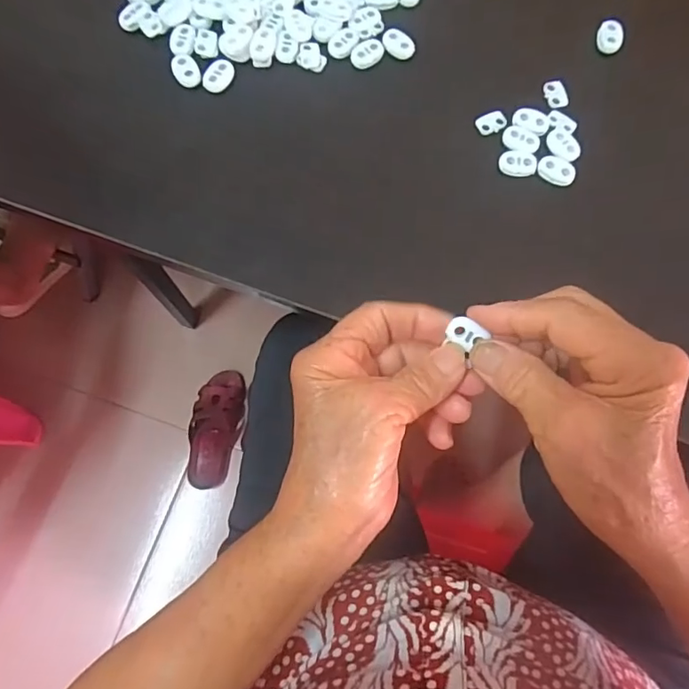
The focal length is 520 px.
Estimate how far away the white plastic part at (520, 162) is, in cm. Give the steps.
Endpoints: (497, 163), (537, 163)
Real size ≈ 2.4 cm
Apparent size = 537 - 497 = 40 px
Depth = focal length * real size / apparent size = 520 * 2.4 / 40 = 31.2 cm
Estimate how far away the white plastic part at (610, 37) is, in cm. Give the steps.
Endpoints: (610, 19), (610, 55)
Real size ≈ 2.4 cm
Apparent size = 55 - 19 = 36 px
Depth = focal length * real size / apparent size = 520 * 2.4 / 36 = 34.7 cm
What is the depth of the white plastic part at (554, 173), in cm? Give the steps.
Endpoints: (538, 162), (574, 180)
Real size ≈ 2.4 cm
Apparent size = sqrt((574 - 538)^2 + (180 - 162)^2) = 40 px
Depth = focal length * real size / apparent size = 520 * 2.4 / 40 = 31.2 cm
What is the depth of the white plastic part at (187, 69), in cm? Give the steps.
Endpoints: (186, 54), (186, 88)
Real size ≈ 2.1 cm
Apparent size = 88 - 54 = 34 px
Depth = focal length * real size / apparent size = 520 * 2.1 / 34 = 32.1 cm
